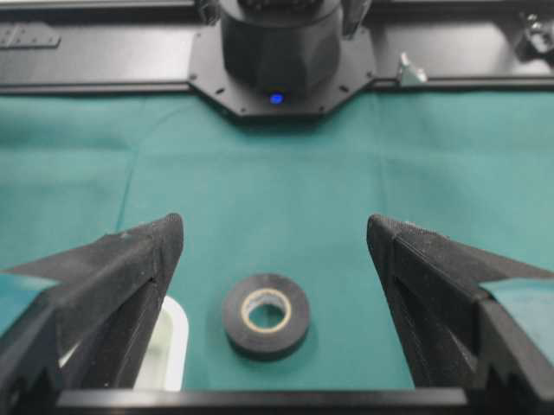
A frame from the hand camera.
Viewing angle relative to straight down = 39 deg
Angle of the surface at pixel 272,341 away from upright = 86 deg
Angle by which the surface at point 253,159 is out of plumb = 90 deg
